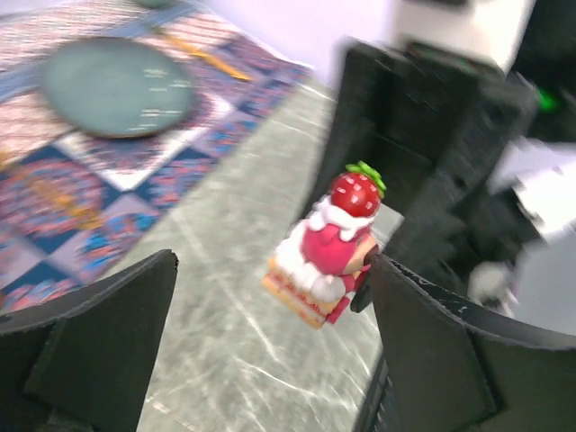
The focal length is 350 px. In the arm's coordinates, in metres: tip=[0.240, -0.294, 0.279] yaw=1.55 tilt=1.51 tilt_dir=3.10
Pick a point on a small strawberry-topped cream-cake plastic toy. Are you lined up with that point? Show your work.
Small strawberry-topped cream-cake plastic toy: at (319, 265)
Where the gripper would land if lowered vertically: (208, 381)
Gap right in the picture ≈ 0.021 m
Gap up in the picture ≈ 0.000 m
Picture right, in the arm's axes = (cos(yaw), sin(yaw)) = (cos(1.55), sin(1.55)) = (0.021, 1.000)
Picture up, in the arm's axes = (-sin(yaw), cos(yaw)) = (-1.000, 0.021)
Move = gap right × picture right + gap up × picture up = 0.021 × (0.021, 1.000) + 0.000 × (-1.000, 0.021) = (0.000, 0.021) m
New position = tip + move = (0.240, -0.294) + (0.000, 0.021) = (0.240, -0.273) m
Distance to move = √(0.000² + 0.021²) = 0.021 m
Lined up (within 0.02 m)? 0.021 ≥ 0.02, so no
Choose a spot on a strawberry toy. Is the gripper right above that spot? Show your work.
Strawberry toy: at (356, 191)
Where the gripper would land if lowered vertically: (208, 381)
Gap right in the picture ≈ 0.026 m
Gap up in the picture ≈ 0.019 m
Picture right, in the arm's axes = (cos(yaw), sin(yaw)) = (cos(1.55), sin(1.55)) = (0.021, 1.000)
Picture up, in the arm's axes = (-sin(yaw), cos(yaw)) = (-1.000, 0.021)
Move = gap right × picture right + gap up × picture up = 0.026 × (0.021, 1.000) + 0.019 × (-1.000, 0.021) = (-0.018, 0.026) m
New position = tip + move = (0.240, -0.294) + (-0.018, 0.026) = (0.222, -0.268) m
Distance to move = √((-0.018)² + 0.026²) = 0.032 m
Lined up (within 0.02 m)? 0.032 ≥ 0.02, so no
